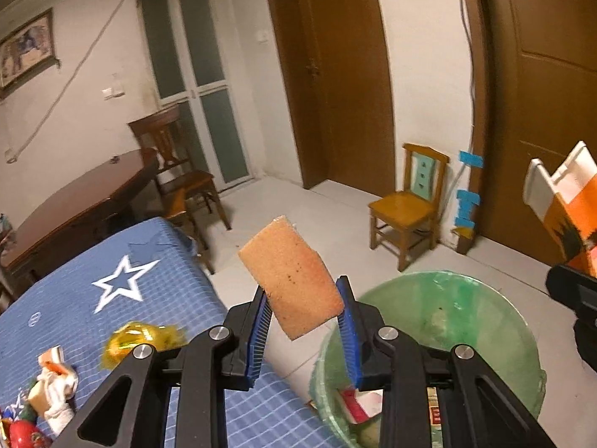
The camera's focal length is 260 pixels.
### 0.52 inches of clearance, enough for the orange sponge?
no

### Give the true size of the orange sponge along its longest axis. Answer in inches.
1.8 inches

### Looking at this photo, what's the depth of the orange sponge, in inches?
3.9 inches

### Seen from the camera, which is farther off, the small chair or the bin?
the small chair

